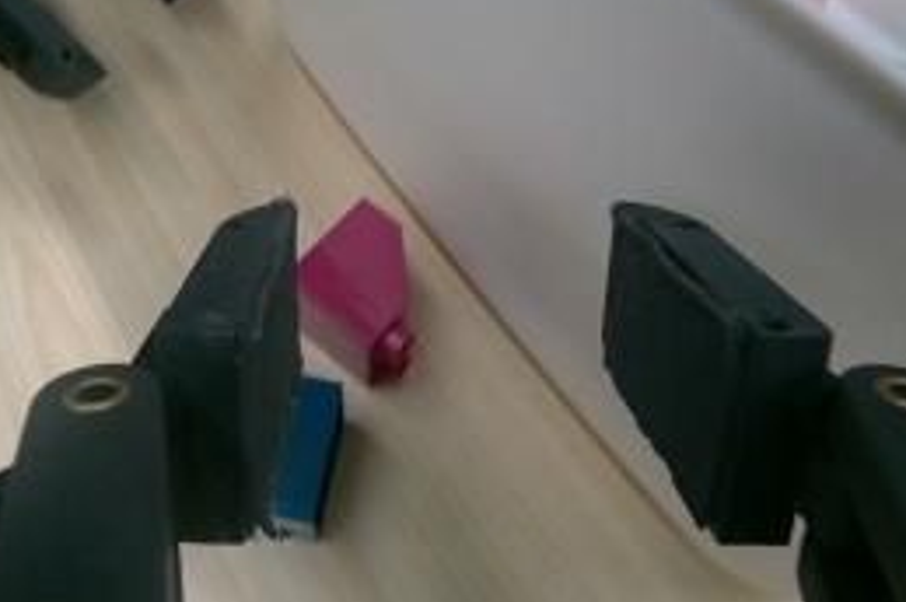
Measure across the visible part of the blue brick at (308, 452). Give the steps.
True size ≈ 3.4 cm
Edges: (292, 532), (325, 378)
Size in the image = √((325 - 292)² + (532 - 378)²) = 157 px
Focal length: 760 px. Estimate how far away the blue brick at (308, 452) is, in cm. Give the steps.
Depth = focal length · true size / size in the image = 760 · 3.4 / 157 = 16.5 cm
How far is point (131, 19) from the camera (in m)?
0.277
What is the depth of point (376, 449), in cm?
20.0
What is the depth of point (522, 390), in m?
0.210
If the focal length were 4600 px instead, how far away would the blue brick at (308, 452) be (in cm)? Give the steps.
Depth = focal length · true size / size in the image = 4600 · 3.4 / 157 = 99.6 cm
